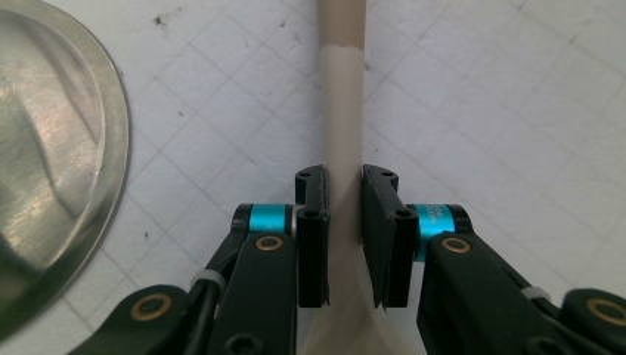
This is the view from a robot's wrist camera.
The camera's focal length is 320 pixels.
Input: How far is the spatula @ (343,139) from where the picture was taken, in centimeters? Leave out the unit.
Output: 9.5
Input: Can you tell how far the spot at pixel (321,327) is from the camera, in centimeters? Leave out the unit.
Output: 9.3
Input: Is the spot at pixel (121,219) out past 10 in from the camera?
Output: No
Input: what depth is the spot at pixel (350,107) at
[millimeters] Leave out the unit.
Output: 95
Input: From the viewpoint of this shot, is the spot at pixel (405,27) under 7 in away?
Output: Yes
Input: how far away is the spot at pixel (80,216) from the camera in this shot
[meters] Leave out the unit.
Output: 0.116
